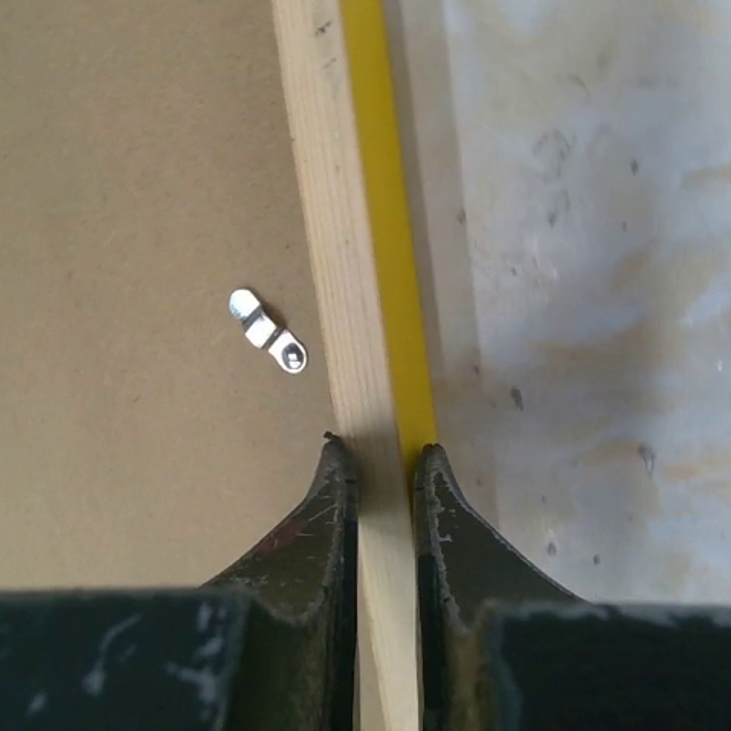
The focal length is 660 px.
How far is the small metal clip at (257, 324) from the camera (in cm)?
16.2
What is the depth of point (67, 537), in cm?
20.8
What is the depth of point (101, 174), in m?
0.170
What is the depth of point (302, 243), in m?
0.153
